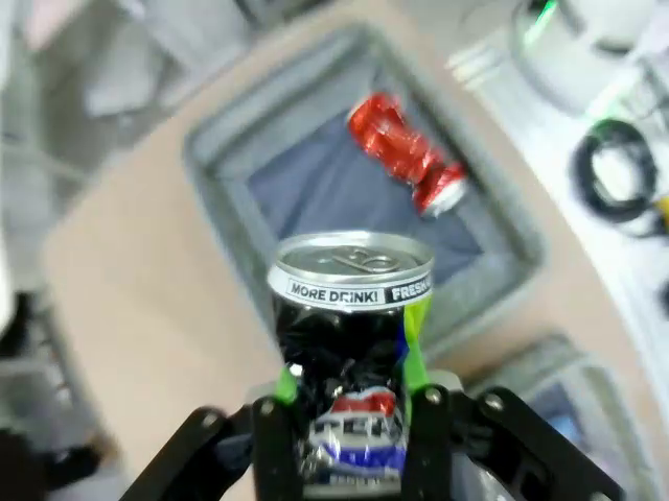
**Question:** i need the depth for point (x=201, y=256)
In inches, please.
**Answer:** 16.2 in

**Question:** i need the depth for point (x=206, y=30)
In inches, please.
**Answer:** 48.5 in

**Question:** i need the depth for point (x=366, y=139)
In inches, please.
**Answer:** 13.6 in

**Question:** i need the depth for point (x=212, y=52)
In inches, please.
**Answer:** 52.9 in

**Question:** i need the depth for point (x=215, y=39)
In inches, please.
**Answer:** 51.0 in

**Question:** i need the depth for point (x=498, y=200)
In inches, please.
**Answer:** 11.6 in

